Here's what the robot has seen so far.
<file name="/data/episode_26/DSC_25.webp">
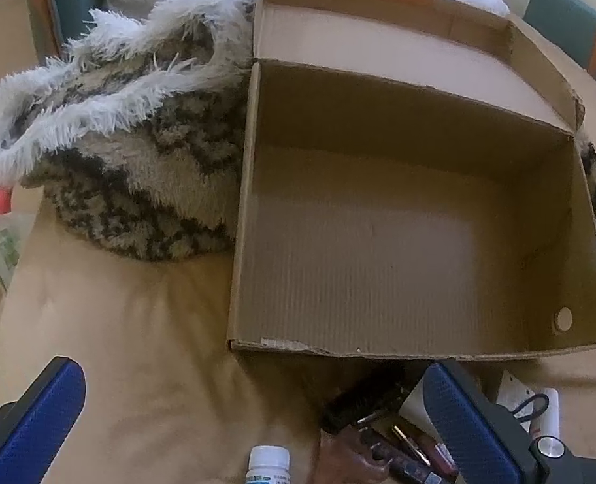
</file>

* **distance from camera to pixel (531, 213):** 34.7 cm.
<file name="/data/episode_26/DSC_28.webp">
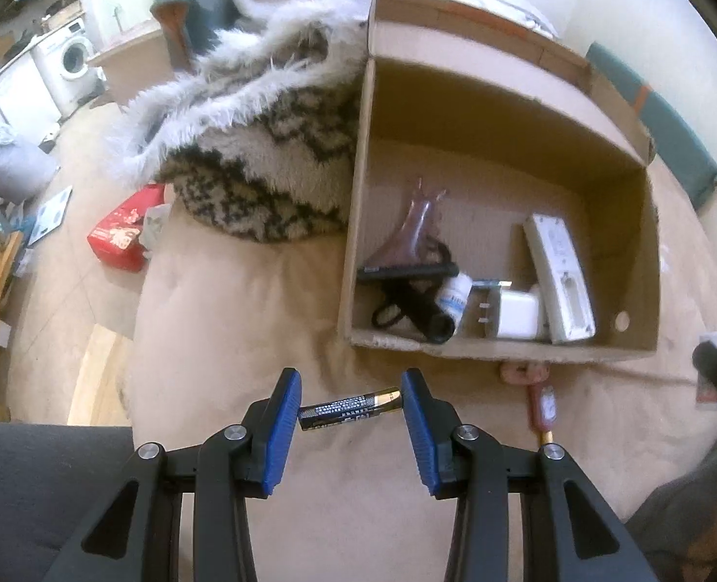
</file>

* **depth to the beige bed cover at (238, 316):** 22.4 cm.
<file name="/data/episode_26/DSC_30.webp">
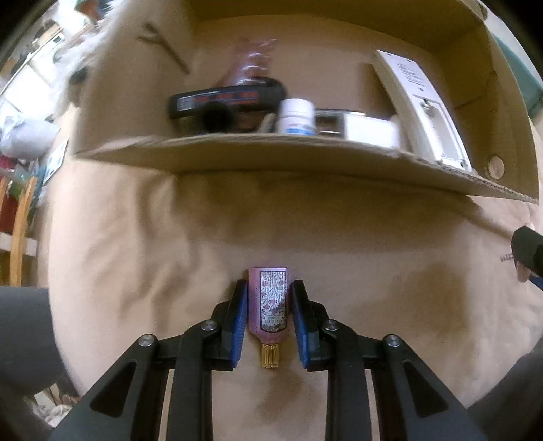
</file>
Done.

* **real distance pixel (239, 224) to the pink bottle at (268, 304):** 4.9 cm.
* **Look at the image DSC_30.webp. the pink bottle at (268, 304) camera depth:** 10.7 cm.
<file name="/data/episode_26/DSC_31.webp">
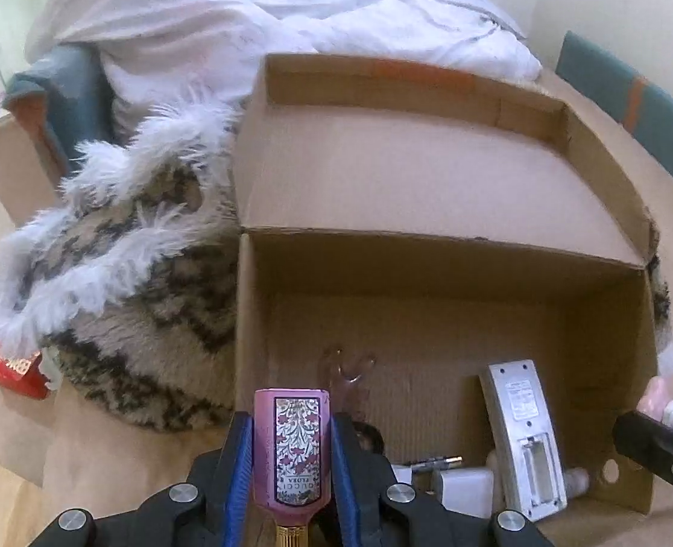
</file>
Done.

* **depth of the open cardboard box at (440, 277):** 24.0 cm.
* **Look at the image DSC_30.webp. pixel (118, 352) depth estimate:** 10.4 cm.
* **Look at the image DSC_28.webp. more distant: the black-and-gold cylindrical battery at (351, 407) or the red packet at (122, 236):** The red packet.
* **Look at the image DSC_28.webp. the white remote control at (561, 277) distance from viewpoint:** 22.1 cm.
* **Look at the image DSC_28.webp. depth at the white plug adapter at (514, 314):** 22.6 cm.
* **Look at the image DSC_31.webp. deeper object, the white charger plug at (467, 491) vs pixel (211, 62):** Pixel (211, 62).
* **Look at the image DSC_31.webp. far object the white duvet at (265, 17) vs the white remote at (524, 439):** The white duvet.
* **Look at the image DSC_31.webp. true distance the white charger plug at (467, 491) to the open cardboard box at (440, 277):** 14.9 cm.
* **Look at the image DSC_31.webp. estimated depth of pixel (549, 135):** 31.3 cm.
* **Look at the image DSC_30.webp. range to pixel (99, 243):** 12.3 cm.
